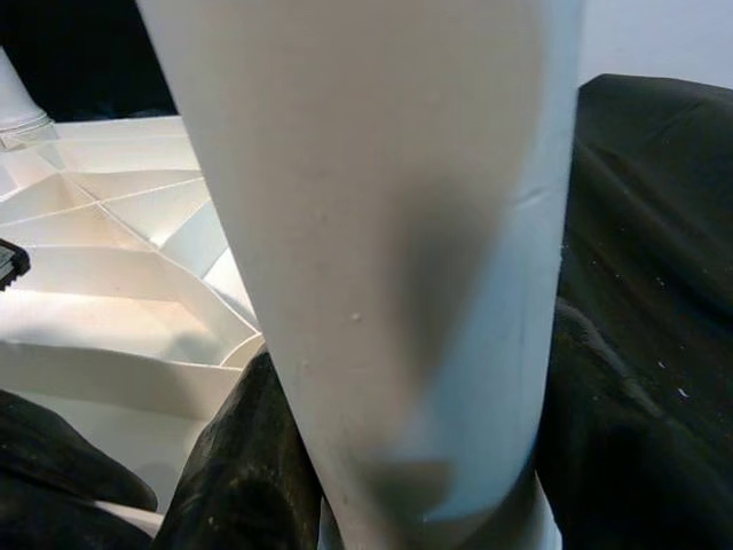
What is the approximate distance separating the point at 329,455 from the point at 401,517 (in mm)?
14

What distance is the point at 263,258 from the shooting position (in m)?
0.05

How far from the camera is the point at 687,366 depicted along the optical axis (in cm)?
24.7

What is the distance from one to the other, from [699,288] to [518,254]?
0.994 ft

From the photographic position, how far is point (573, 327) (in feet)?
0.22

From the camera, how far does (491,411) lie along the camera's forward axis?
0.06 meters

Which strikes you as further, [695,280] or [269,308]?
[695,280]

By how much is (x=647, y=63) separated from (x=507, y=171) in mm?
521

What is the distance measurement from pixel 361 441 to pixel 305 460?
1.1 centimetres

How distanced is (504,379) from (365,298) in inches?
0.77

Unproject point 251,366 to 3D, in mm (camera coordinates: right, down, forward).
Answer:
(-17, 14, 70)

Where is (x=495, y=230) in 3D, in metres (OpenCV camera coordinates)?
(0.014, -0.004, 0.051)

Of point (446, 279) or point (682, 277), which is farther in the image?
point (682, 277)

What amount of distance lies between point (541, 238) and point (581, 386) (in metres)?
0.02

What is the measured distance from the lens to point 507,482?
0.06 meters

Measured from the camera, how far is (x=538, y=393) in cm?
6.1

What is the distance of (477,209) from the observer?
0.165 feet

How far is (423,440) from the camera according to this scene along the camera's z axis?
57 mm

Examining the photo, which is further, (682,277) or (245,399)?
(682,277)

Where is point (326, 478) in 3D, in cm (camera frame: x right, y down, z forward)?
(-0.5, 2.9, 6.4)

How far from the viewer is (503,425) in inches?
2.27
